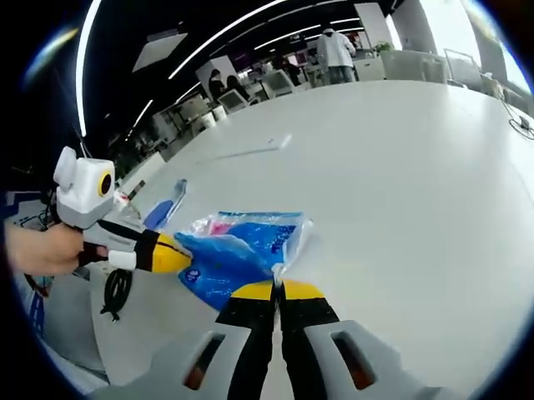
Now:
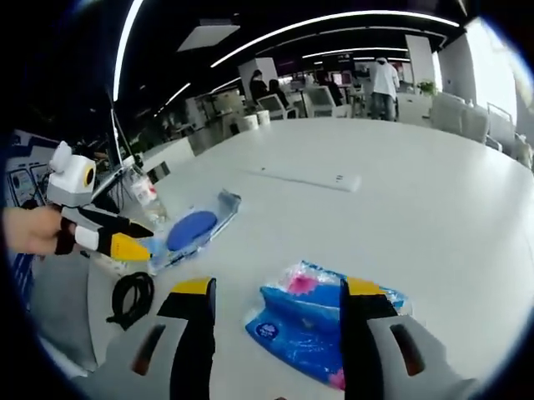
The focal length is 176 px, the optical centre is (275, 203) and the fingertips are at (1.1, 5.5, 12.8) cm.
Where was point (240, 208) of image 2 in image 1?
[188, 189]
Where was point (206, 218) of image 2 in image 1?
[165, 206]
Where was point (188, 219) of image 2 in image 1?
[153, 212]
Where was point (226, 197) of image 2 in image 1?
[179, 184]
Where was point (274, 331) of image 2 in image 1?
[197, 274]
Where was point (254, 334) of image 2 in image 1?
[184, 280]
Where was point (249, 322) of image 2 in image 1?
[181, 271]
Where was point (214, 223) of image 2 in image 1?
[170, 207]
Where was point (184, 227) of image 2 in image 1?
[151, 219]
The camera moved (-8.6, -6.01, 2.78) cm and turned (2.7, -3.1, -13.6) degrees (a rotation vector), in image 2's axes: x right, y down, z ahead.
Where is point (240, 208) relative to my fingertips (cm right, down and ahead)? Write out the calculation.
Same point in image 1: (188, 189)
Lens distortion: too large to triangulate
Depth ≈ 33.0 cm
Right of the camera = (x - centre x) × depth / focal length = (240 - 275) × 33.0 / 176 = -6.6 cm
Down from the camera = (y - centre y) × depth / focal length = (208 - 203) × 33.0 / 176 = 0.9 cm
Offset = (right, down, depth) - fingertips = (-6.6, 0.9, 33.0) - (1.1, 5.5, 12.8) = (-7.7, -4.6, 20.2) cm
Between the fingers? no
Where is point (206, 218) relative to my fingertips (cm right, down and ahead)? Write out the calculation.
Same point in image 1: (165, 206)
Lens distortion: too large to triangulate
Depth ≈ 30.8 cm
Right of the camera ≈ -12.8 cm
Down from the camera ≈ 2.9 cm
Offset = (right, down, depth) - fingertips = (-12.8, 2.9, 30.8) - (1.1, 5.5, 12.8) = (-13.9, -2.6, 18.0) cm
Between the fingers? no
